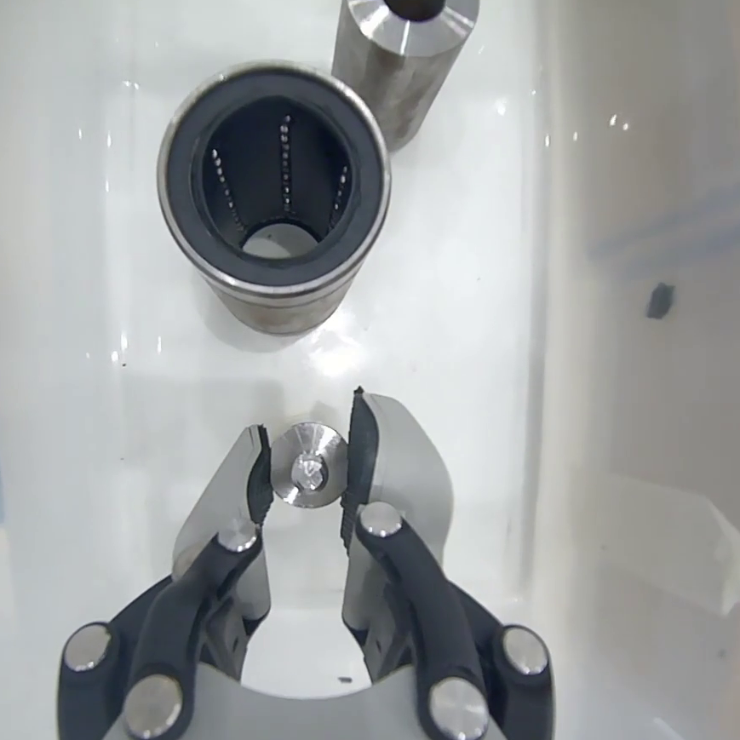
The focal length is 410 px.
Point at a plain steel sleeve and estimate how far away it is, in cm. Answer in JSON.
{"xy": [407, 54], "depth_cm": 10.4}
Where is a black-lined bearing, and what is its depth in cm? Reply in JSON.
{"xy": [272, 207], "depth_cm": 13.4}
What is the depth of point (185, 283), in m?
0.155
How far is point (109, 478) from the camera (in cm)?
16.1
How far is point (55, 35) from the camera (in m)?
0.138
